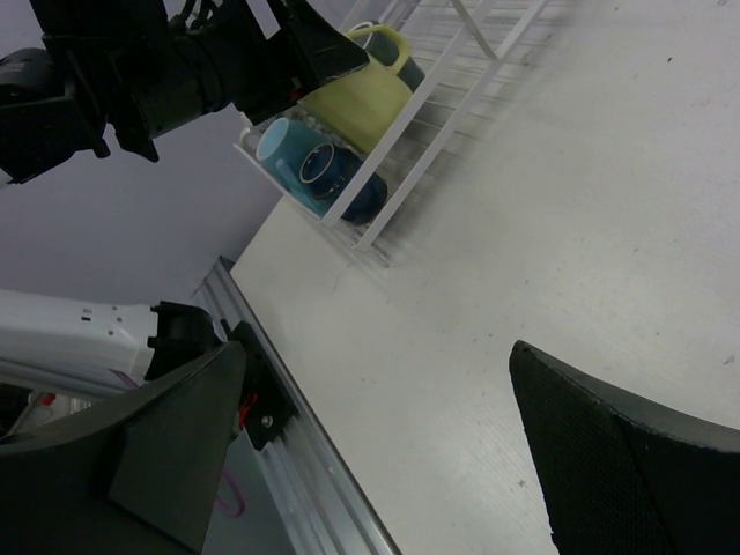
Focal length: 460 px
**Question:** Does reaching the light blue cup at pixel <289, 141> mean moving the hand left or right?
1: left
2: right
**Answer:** 1

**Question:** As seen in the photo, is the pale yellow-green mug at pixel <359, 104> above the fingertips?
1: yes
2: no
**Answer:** 1

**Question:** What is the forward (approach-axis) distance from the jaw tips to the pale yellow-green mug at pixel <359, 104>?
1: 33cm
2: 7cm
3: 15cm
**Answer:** 1

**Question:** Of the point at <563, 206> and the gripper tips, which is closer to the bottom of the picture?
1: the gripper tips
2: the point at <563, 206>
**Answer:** 1

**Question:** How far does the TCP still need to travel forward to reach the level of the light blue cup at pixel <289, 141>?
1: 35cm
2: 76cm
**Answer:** 1

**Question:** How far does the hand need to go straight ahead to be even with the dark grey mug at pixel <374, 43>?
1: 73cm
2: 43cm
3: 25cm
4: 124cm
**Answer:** 2

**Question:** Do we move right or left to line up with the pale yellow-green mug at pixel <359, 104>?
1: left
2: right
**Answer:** 1

